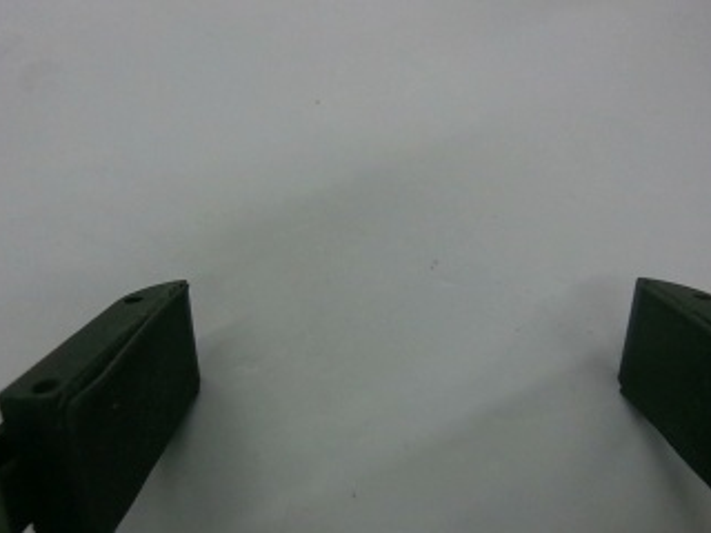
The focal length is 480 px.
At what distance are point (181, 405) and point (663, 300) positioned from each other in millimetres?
85

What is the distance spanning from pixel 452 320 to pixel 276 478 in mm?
49

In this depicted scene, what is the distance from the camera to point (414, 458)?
0.094m

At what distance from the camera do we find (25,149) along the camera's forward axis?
133 mm

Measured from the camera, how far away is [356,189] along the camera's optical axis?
0.410 ft

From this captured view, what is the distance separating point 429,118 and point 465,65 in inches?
1.01

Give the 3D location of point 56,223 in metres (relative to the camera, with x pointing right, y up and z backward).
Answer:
(-0.074, 0.011, -0.121)

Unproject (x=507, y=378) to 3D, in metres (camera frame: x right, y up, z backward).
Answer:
(0.032, -0.024, -0.101)

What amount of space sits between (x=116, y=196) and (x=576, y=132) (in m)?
0.125

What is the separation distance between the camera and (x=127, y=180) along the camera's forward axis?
0.418ft

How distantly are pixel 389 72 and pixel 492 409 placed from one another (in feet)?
0.335

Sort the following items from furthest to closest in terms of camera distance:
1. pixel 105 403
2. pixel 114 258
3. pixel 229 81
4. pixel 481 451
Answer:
pixel 229 81 → pixel 114 258 → pixel 481 451 → pixel 105 403

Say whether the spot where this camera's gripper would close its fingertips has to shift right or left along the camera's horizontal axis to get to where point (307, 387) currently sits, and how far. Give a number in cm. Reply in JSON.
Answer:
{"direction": "left", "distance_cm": 2.3}

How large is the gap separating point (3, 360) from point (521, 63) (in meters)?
0.157

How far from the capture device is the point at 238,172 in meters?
0.128

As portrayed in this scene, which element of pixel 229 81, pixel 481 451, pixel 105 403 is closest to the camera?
pixel 105 403

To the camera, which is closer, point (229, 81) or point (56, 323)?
point (56, 323)

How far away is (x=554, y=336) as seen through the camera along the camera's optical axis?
0.345ft

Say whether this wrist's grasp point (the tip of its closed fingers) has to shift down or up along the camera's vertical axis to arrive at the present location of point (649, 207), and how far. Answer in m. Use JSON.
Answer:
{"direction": "up", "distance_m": 0.023}

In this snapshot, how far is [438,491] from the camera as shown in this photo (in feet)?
0.298

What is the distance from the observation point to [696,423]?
0.225 ft

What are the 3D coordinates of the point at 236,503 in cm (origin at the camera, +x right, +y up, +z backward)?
(-2.2, -4.4, -9.1)

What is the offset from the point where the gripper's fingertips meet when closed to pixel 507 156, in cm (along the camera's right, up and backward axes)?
(2.8, 3.7, -1.7)

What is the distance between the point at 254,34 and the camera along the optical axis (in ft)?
0.508

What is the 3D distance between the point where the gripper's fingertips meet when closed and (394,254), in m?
0.011

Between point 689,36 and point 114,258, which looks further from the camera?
point 689,36

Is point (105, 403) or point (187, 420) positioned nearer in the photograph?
point (105, 403)
